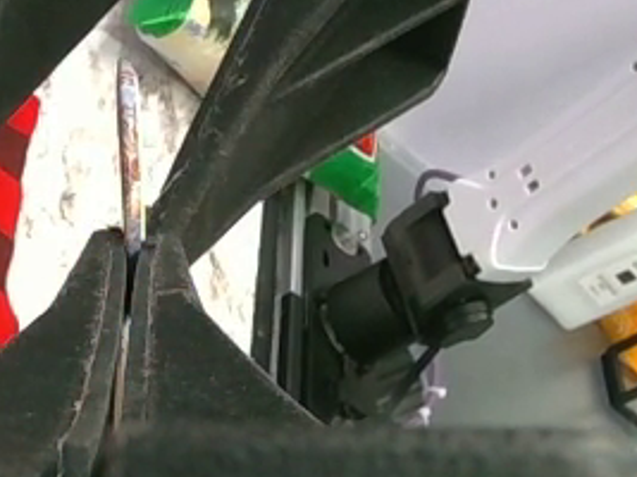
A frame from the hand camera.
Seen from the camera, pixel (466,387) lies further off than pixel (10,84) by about 651 mm.
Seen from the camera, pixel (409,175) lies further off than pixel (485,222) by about 351 mm.
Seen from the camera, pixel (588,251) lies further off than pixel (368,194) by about 212 mm.
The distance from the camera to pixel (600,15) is 866 mm.
